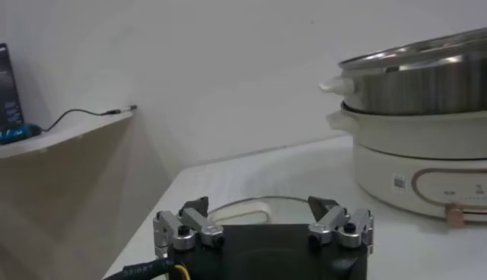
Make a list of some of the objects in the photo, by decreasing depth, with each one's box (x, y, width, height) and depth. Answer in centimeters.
blue object: [0, 124, 42, 21], 50.6 cm
white electric cooker: [320, 29, 167, 197], 29.2 cm

